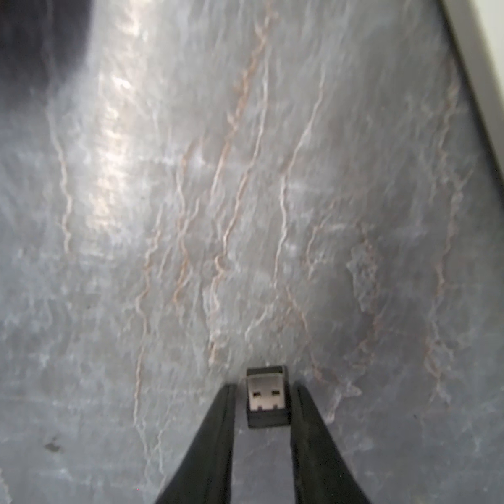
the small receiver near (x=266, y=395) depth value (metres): 0.09
